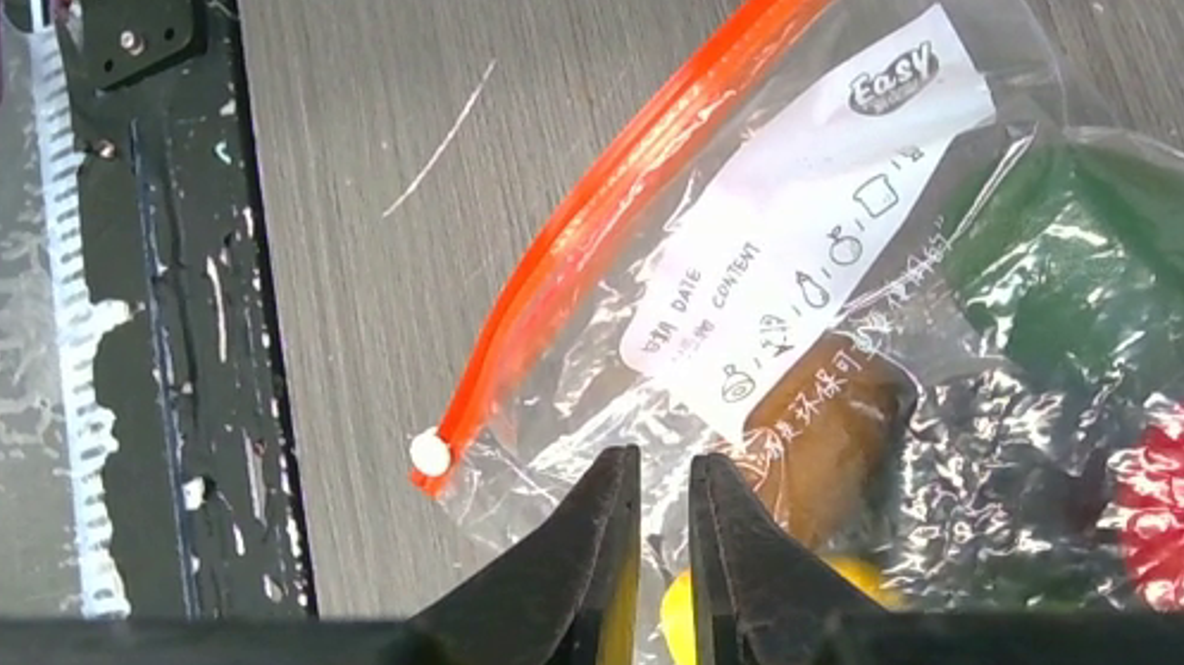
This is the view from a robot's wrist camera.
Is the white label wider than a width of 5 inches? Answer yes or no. no
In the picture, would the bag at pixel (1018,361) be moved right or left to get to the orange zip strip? left
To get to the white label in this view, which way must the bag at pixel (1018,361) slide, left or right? left
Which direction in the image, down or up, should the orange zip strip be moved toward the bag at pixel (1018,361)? down
